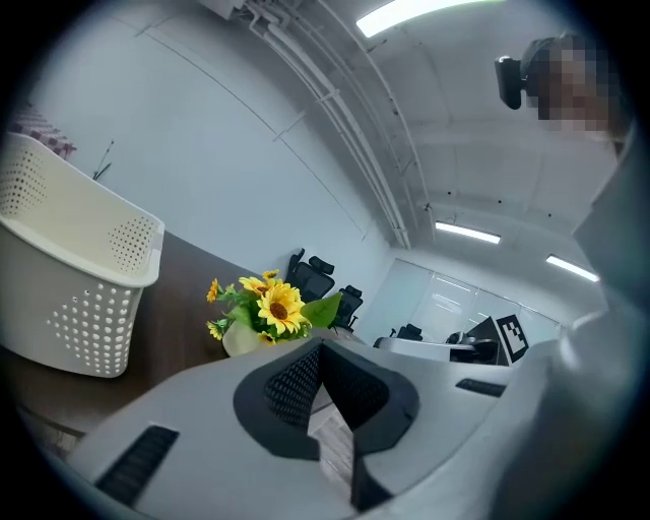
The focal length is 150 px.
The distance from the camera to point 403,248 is 153.1 in.
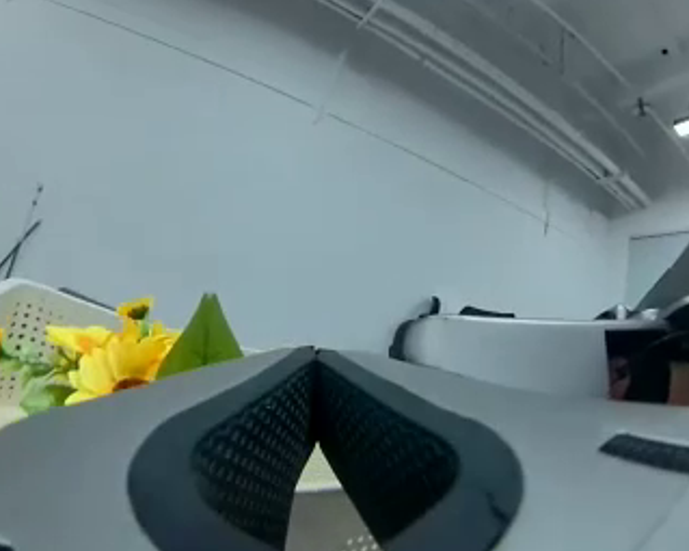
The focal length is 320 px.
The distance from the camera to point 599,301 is 130.3 in.
